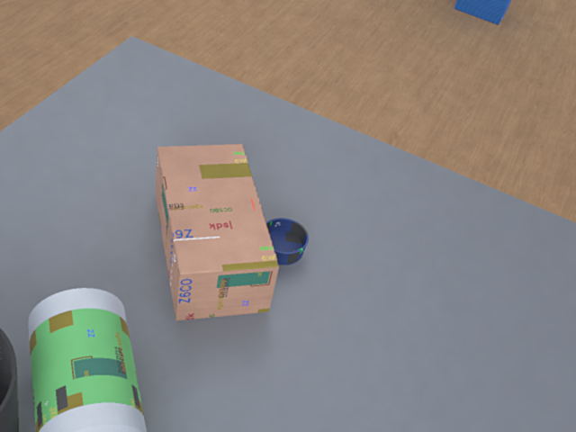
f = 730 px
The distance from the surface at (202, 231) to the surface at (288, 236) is 0.093 m.
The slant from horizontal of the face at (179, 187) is 0 deg.
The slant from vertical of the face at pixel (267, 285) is 0 deg.
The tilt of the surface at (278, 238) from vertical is 90 deg.
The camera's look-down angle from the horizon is 44 deg.
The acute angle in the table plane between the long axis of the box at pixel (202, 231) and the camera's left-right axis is 76 deg.
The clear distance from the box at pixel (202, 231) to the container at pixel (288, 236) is 0.005 m.
